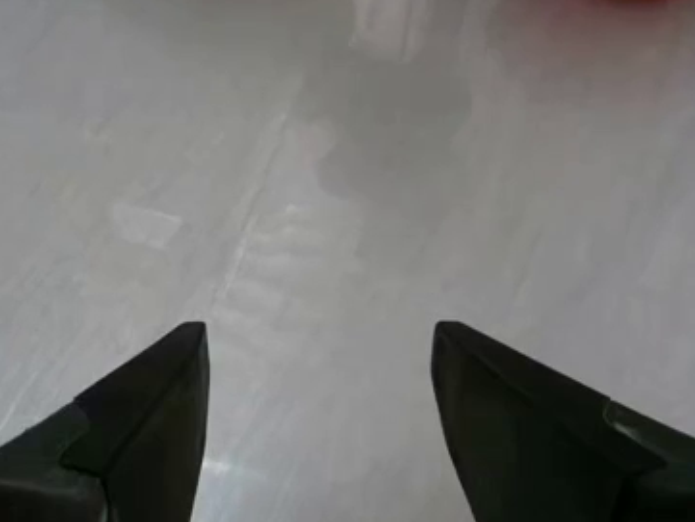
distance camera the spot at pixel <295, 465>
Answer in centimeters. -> 28.5 cm
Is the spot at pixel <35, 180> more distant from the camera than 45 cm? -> Nope
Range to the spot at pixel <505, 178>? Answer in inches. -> 15.5 in
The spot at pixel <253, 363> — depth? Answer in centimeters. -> 30.7 cm
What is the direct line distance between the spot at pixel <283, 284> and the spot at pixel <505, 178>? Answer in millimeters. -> 156 mm
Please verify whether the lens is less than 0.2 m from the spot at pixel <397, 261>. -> Nope
